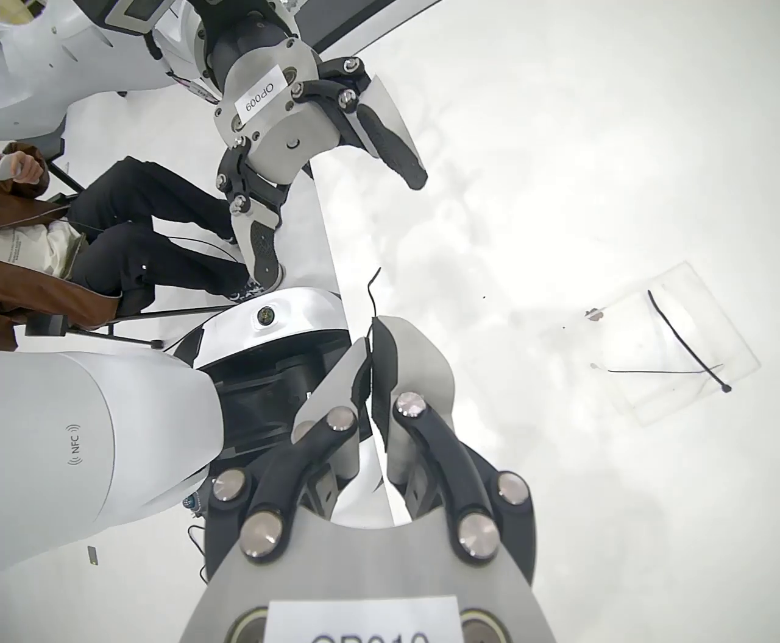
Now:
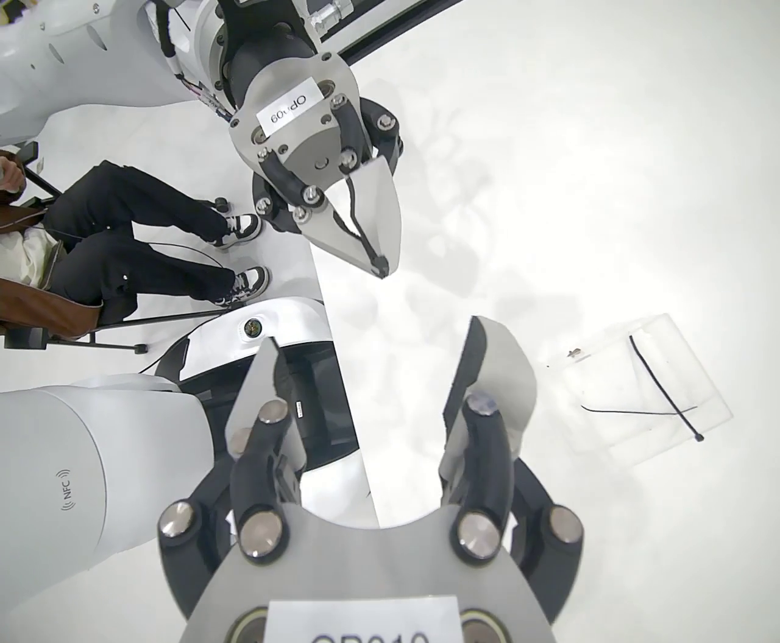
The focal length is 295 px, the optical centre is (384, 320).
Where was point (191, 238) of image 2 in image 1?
[209, 235]
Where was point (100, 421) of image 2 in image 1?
[113, 384]
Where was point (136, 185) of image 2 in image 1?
[157, 179]
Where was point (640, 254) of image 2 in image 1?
[657, 209]
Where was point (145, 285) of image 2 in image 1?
[163, 277]
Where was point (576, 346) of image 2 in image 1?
[593, 306]
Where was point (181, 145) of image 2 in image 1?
[200, 148]
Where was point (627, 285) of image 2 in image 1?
[645, 241]
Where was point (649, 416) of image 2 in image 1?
[674, 375]
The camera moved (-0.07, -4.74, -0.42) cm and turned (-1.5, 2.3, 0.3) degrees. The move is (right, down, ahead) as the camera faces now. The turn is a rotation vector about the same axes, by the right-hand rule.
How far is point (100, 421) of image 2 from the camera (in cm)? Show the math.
Match in image 1: (113, 384)
Lens distortion: too large to triangulate
Estimated depth ≈ 31.4 cm
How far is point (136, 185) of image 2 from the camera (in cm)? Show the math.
Match in image 1: (157, 179)
Lens distortion: too large to triangulate
Estimated depth ≈ 82.1 cm
